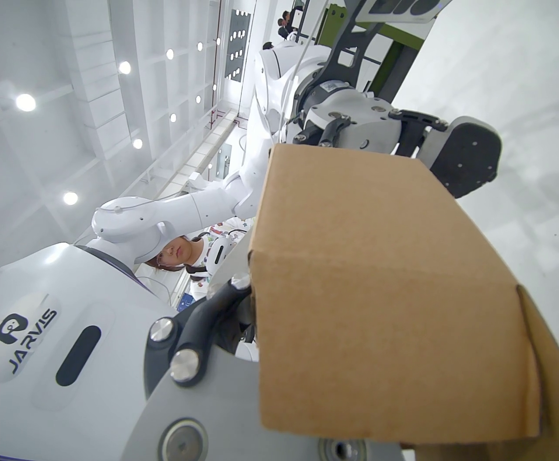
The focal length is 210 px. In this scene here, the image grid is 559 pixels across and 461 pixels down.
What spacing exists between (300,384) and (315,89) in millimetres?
225

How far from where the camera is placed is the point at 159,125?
4.771 metres

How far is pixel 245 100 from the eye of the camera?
6128mm

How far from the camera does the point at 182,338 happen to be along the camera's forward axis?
6.3 centimetres

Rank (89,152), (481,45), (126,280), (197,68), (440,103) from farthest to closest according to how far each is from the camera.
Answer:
(197,68)
(89,152)
(126,280)
(440,103)
(481,45)

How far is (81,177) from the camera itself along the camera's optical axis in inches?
142.90

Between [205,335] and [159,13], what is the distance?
623.7 centimetres

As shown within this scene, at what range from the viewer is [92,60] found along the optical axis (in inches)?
123.62

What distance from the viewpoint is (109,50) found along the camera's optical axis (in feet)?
10.955

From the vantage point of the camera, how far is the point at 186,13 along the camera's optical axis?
411.9 cm

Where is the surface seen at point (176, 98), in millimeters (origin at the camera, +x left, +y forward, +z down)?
(2660, 4928, -3391)

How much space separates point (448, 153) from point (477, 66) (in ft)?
0.678

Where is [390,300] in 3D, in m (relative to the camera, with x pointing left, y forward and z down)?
(-0.029, 0.055, 0.019)

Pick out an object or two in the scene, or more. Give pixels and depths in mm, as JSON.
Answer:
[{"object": "carton", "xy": [370, 285], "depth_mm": 56}]

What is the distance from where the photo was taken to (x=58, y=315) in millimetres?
225

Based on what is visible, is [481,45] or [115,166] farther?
[115,166]

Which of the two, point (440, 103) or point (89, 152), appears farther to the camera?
point (89, 152)

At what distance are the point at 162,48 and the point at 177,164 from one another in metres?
2.682
